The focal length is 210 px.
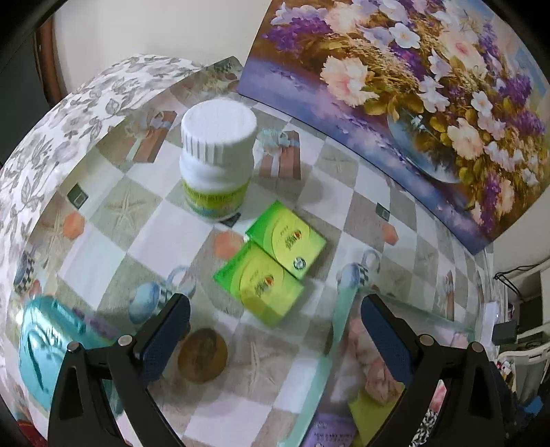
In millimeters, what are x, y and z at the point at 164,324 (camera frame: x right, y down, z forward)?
(-48, 39, 78)

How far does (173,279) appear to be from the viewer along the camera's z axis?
16.9cm

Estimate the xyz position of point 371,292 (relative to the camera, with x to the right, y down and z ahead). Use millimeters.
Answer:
(94, 54, 183)

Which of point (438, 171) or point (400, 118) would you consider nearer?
point (400, 118)

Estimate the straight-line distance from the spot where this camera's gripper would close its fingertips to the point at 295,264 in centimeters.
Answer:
5.3

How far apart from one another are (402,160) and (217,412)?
1.305ft

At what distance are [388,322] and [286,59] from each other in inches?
12.91

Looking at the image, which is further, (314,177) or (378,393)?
(314,177)

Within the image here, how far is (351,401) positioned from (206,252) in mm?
214

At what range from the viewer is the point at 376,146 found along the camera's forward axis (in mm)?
276

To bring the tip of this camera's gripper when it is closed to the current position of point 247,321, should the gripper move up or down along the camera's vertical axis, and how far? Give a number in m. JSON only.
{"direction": "down", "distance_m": 0.040}

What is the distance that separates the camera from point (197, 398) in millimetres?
134

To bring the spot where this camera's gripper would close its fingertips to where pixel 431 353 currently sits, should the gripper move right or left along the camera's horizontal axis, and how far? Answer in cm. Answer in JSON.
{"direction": "right", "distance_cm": 6.1}

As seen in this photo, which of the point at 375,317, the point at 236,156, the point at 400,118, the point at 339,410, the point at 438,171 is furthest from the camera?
the point at 438,171

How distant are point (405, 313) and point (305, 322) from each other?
0.128 m

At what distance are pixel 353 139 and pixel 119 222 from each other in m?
0.329

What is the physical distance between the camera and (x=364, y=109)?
0.243 m

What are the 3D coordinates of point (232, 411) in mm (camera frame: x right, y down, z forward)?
(-36, 155, 136)

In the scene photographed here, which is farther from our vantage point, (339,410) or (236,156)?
(339,410)

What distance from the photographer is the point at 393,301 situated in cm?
18.7

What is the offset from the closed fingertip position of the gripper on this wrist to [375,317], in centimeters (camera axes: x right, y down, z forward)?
(5.1, 0.6, -4.0)

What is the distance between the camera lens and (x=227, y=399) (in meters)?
0.140

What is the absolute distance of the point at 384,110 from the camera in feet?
0.759

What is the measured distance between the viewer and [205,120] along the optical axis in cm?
11.3

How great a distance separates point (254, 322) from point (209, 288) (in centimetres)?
5.0

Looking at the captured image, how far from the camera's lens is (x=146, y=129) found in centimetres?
20.6

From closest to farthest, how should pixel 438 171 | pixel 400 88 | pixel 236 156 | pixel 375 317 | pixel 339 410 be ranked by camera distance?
pixel 375 317 → pixel 236 156 → pixel 339 410 → pixel 400 88 → pixel 438 171
